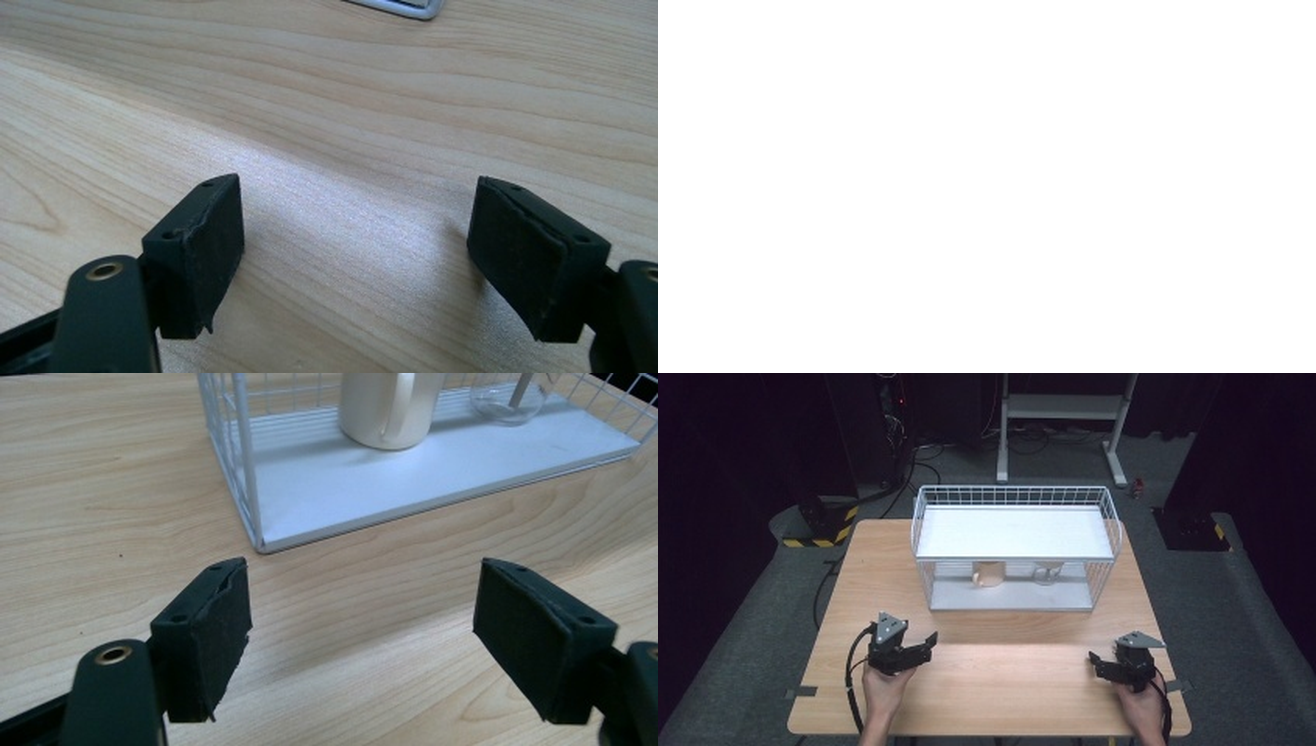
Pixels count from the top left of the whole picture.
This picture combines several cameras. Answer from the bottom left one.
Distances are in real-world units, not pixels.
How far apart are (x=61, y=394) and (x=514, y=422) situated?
456mm

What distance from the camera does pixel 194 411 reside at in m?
0.34

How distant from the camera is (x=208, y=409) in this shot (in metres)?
0.27

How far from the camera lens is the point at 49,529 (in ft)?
0.76

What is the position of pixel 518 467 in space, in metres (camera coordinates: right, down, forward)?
(0.167, -0.082, 0.295)

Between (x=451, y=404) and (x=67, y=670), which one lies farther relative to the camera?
(x=451, y=404)

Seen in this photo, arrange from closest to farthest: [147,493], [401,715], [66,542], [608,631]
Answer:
[608,631], [401,715], [66,542], [147,493]

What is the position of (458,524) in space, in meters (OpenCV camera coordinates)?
(0.102, -0.028, 0.266)

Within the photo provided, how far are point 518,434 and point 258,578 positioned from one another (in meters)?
0.29

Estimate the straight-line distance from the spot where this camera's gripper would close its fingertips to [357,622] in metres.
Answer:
0.10

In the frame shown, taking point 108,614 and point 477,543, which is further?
point 477,543

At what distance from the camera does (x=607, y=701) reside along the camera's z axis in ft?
0.21

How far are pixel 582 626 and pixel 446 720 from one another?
0.13 meters

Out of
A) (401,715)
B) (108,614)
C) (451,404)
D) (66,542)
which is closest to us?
(401,715)

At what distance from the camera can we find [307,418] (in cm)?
31.5

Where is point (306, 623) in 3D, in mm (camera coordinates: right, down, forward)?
(-14, 38, 202)

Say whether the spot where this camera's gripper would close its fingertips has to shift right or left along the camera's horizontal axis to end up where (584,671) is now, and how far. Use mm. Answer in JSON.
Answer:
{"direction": "right", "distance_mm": 41}

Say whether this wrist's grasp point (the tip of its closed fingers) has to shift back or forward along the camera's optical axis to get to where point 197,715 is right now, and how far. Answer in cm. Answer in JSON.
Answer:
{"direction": "back", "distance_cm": 4.1}

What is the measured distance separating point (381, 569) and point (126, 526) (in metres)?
0.18

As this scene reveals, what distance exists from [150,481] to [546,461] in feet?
1.13

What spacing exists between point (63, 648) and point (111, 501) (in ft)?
0.39

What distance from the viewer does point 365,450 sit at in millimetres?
291

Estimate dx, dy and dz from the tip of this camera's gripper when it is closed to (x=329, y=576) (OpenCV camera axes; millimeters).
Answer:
(-9, 4, 111)

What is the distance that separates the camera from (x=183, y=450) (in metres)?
0.30

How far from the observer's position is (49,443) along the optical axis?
288mm

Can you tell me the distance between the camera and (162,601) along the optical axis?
0.20 m
